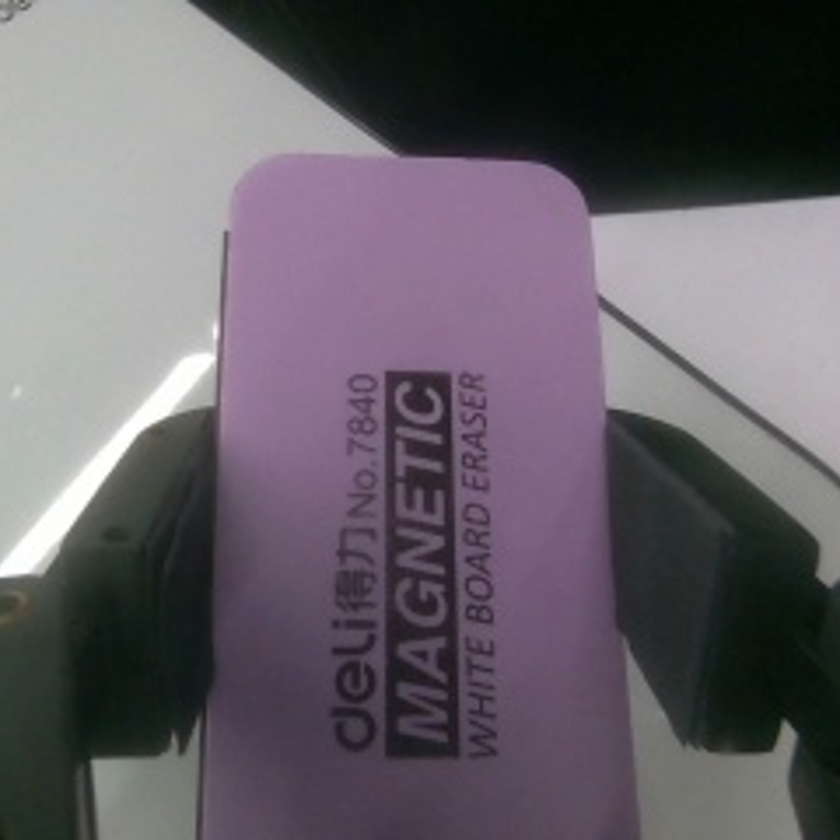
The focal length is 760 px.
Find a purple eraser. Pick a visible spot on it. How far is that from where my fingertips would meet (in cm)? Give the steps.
Where the fingertips would meet: at (397, 470), depth ≈ 11.4 cm
Purple eraser: at (418, 698), depth ≈ 8.4 cm
Ahead = object depth - fingertip depth = 8.4 - 11.4 = -3.0 cm
Right of the fingertips ≈ 0.0 cm
Down from the fingertips ≈ 2.3 cm
Straight-line distance = √(ahead² + right² + down²) = √((-3.0)² + 0.0² + 2.3²) = 3.8 cm
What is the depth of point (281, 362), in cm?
9.1
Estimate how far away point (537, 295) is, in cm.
9.3
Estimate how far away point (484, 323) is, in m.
0.092
